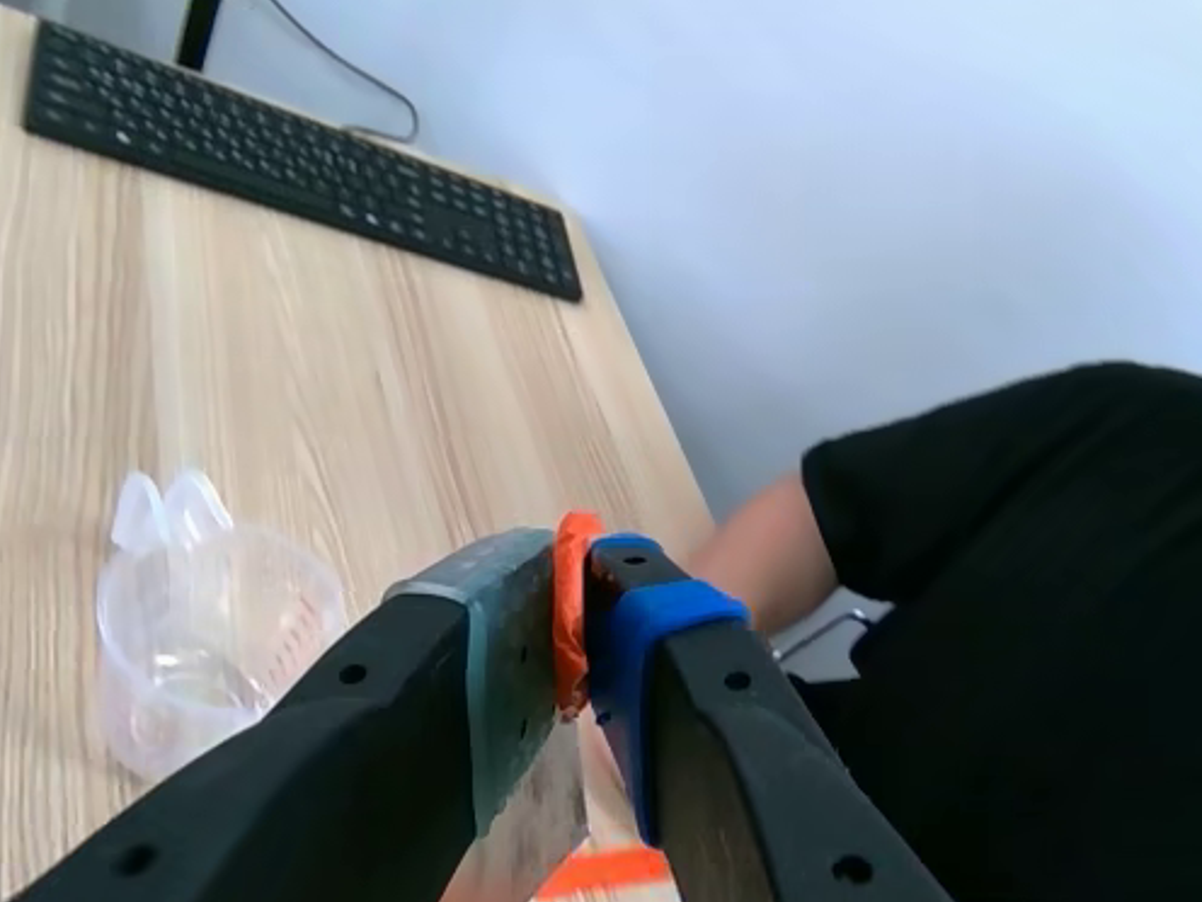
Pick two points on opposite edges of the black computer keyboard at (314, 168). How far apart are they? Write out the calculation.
Actual span: about 40.8 cm
Edge pixels: (33, 75), (571, 254)
Span in pixels = sqrt((571 - 33)^2 + (254 - 75)^2) = 567 px
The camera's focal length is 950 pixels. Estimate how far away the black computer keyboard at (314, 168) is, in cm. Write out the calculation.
Distance = focal length * actual span / span in pixels = 950 * 40.8 / 567 = 68.4 cm
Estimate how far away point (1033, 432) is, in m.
0.595
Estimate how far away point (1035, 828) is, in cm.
55.0
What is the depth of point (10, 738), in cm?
37.9
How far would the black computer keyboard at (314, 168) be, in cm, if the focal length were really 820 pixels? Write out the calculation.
Distance = focal length * actual span / span in pixels = 820 * 40.8 / 567 = 59.0 cm
